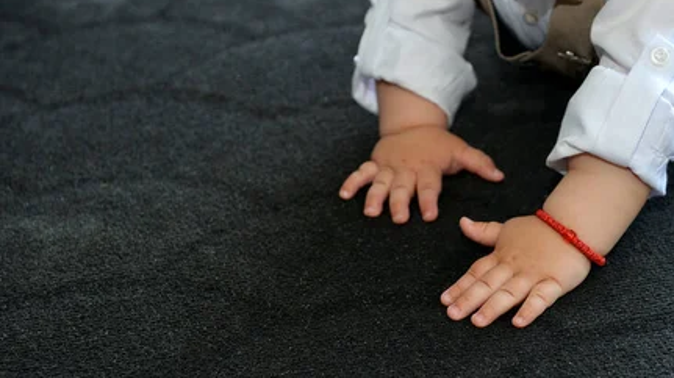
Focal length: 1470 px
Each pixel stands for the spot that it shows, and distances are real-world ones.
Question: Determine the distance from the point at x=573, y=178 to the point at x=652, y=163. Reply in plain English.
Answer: The distance of the point at x=573, y=178 from the point at x=652, y=163 is about 0.046 m.

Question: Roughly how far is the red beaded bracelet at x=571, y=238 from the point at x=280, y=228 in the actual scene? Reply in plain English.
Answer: Measured in 3D, the distance from the red beaded bracelet at x=571, y=238 to the point at x=280, y=228 is 0.175 m.

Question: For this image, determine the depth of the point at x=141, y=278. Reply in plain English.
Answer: In this image, the depth of the point at x=141, y=278 is roughly 0.821 m.

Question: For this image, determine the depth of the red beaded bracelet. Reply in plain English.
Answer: Relative to the camera, the red beaded bracelet sits at a depth of 0.799 m.

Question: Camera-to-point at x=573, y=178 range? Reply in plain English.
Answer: The point at x=573, y=178 lies at roughly 0.823 m from the camera.

